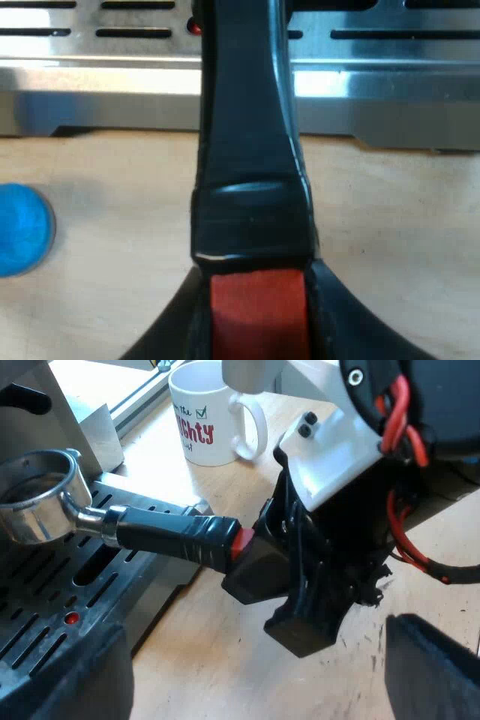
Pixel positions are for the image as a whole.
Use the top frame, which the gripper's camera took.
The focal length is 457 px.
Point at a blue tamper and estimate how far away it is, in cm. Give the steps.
Position in the image: (22, 229)
Edge pixels: (28, 185), (28, 272)
Span in pixels = 272 − 185 = 87 px
Real span ≈ 4.6 cm
Depth = focal length × real span ÷ span in pixels = 457 × 4.6 ÷ 87 = 24.2 cm
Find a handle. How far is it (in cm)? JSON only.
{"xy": [252, 150], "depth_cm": 9.5}
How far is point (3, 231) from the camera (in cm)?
22.8
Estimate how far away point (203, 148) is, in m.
0.098
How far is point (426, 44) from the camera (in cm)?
20.1
